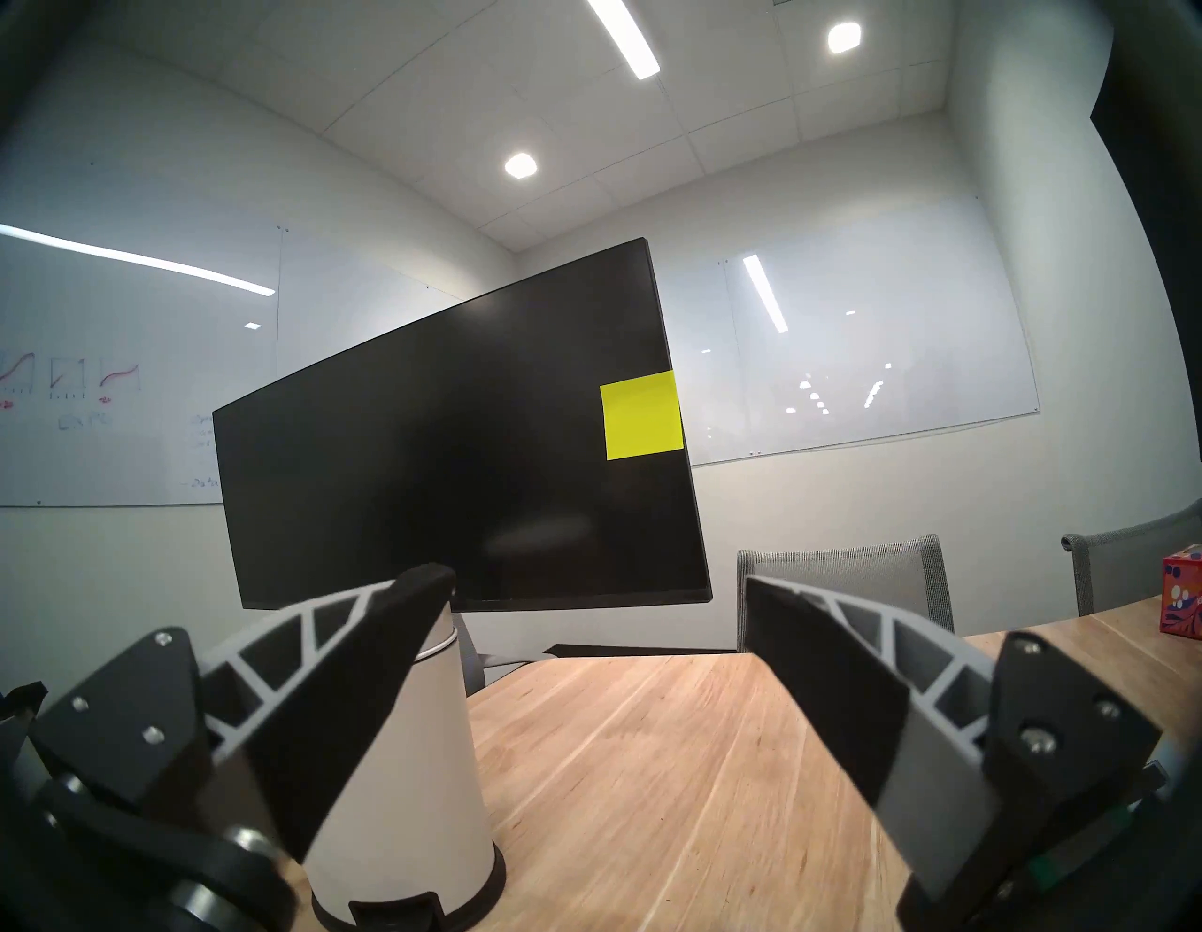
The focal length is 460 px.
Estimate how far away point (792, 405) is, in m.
2.55
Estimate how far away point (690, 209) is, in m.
2.88
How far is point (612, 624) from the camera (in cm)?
305.2
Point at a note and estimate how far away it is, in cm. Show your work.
Pixel: (641, 416)
Opposite edges: (635, 377), (646, 455)
Size in pixels = √((646 - 635)² + (455 - 377)²) = 79 px
Actual size ≈ 7.6 cm
Distance from the camera = focal length · actual size / size in pixels = 460 · 7.6 / 79 = 44.3 cm
